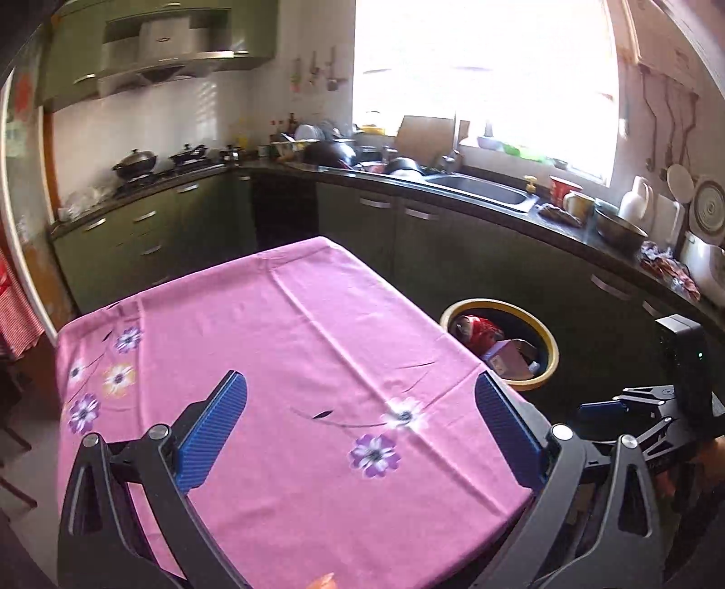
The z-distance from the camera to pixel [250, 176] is 57 in.
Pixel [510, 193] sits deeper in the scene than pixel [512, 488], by 30 in.
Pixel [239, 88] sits 67 in from the camera.
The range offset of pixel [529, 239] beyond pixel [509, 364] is 9 in.
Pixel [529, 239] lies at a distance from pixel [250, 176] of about 57 in.
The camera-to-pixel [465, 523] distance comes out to 7 in.
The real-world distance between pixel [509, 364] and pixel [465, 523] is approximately 11 in.
